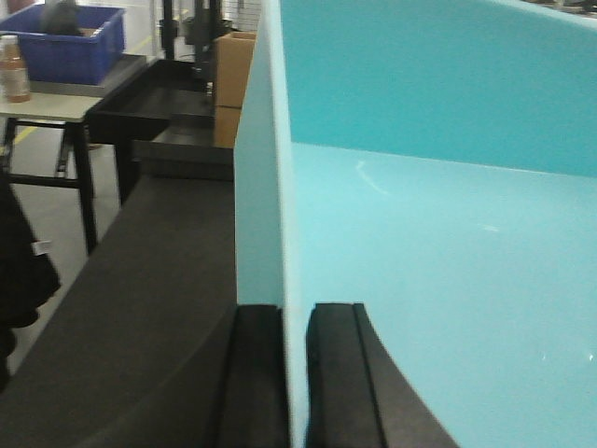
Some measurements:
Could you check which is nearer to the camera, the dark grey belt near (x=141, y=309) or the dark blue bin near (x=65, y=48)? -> dark grey belt
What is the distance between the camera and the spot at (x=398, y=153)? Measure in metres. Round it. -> 0.28
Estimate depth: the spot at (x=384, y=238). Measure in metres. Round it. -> 0.25
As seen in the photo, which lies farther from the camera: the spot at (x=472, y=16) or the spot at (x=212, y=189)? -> spot at (x=212, y=189)
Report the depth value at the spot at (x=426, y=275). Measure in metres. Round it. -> 0.24
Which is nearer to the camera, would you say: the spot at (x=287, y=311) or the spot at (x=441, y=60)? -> spot at (x=287, y=311)
